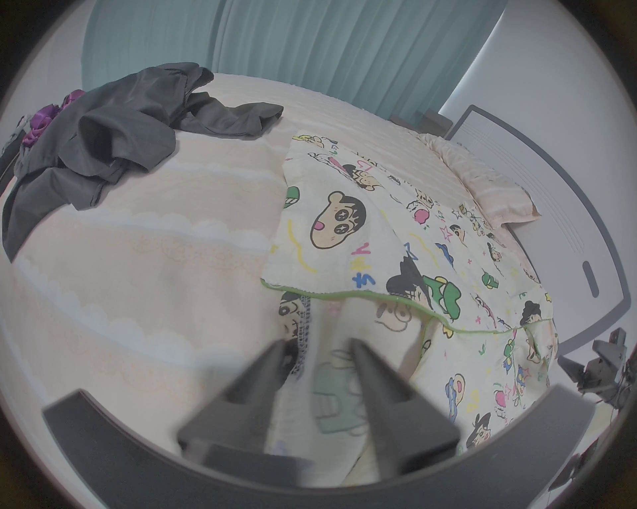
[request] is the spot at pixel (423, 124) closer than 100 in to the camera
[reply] Yes.
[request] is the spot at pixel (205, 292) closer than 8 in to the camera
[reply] Yes.
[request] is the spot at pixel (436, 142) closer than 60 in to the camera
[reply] Yes.
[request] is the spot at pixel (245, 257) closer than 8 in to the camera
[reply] Yes.
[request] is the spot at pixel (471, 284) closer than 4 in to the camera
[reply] No.
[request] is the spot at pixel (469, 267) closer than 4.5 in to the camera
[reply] No.
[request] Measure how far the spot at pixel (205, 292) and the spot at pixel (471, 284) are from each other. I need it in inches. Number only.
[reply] 11.3
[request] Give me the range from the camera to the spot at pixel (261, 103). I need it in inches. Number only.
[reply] 8.6
